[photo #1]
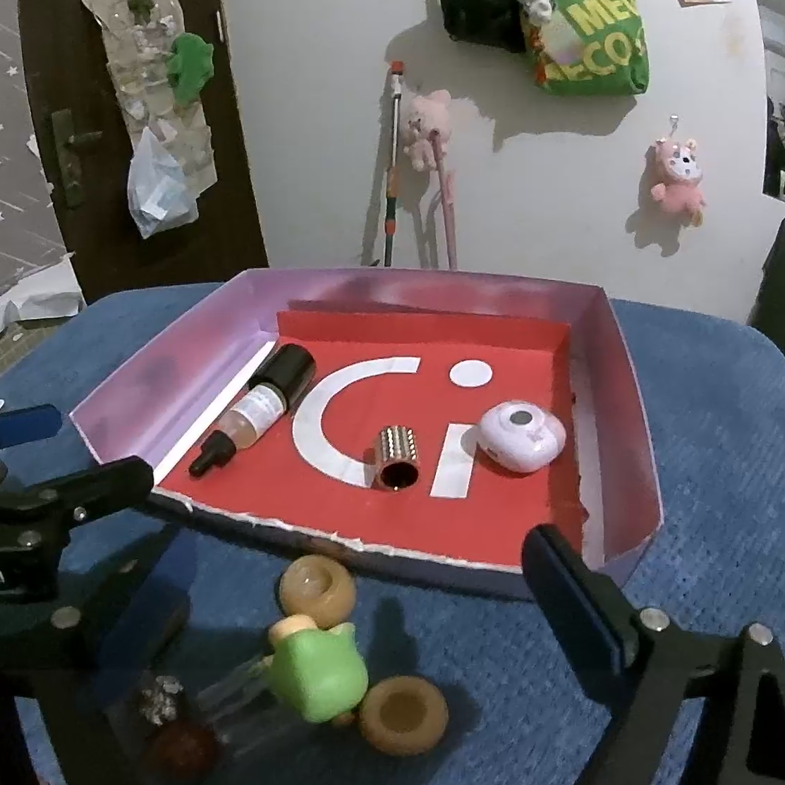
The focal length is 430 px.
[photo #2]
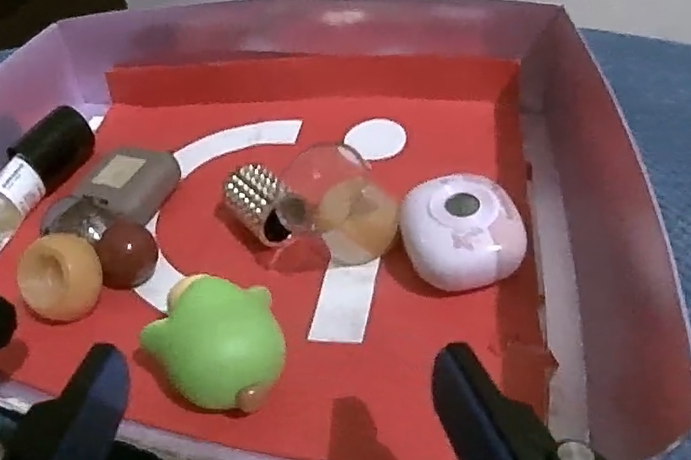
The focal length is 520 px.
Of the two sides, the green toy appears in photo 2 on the left.
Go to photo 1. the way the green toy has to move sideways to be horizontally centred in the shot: right.
